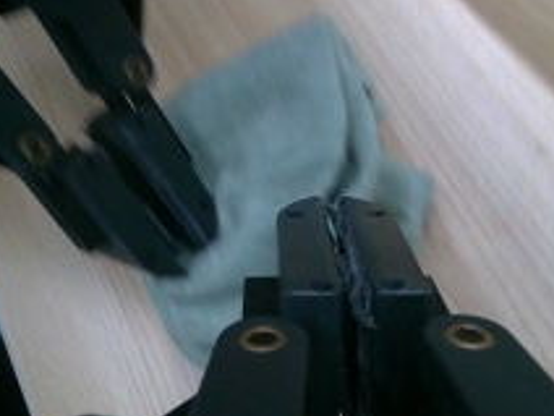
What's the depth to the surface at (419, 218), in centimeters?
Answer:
15.7 cm.
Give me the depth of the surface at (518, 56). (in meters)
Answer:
0.171 m.
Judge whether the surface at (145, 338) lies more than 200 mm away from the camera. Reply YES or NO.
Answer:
NO.
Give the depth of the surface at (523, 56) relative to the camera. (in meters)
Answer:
0.170 m.
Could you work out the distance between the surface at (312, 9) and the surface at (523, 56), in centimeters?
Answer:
6.9 cm.
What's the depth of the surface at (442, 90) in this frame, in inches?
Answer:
6.7 in.
